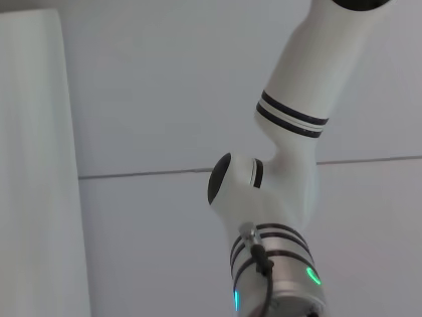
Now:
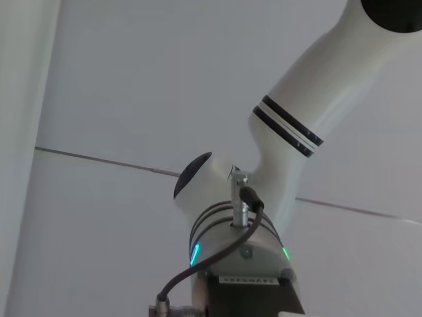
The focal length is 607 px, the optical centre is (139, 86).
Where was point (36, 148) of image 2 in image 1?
[80, 179]
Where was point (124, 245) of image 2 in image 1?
[184, 248]
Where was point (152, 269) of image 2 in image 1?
[216, 265]
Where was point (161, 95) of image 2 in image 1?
[182, 100]
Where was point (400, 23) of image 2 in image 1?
[365, 1]
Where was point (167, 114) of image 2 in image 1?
[193, 116]
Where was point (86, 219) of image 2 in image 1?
[143, 233]
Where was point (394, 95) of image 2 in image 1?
[410, 44]
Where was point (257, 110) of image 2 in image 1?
[259, 107]
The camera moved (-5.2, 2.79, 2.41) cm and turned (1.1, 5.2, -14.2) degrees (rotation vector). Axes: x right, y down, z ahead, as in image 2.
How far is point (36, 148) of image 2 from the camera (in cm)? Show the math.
Same point in image 1: (80, 179)
Lens distortion: small
Without the rotation = (80, 179) rotated by (-1.1, -5.2, 14.2) degrees = (1, 168)
Shift in x = 1 - 36 = -35 px
Pixels from centre = 1 - 139 = -138 px
Depth = (focal length * move right - pixels from centre * move ahead) / shift = (607 * (-5.2) - (-138) * 2.41) / (-35) = (-3156.4 - (-332.58)) / (-35) = -2823.82 / (-35) = 80.7 cm
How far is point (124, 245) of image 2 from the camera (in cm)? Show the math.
Same point in image 1: (184, 248)
Lens distortion: small
Without the rotation = (184, 248) rotated by (-1.1, -5.2, 14.2) degrees = (87, 260)
Shift in x = 87 - 124 = -37 px
Pixels from centre = 87 - 139 = -52 px
Depth = (focal length * move right - pixels from centre * move ahead) / shift = (607 * (-5.2) - (-52) * 2.41) / (-37) = (-3156.4 - (-125.32)) / (-37) = -3031.08 / (-37) = 81.9 cm
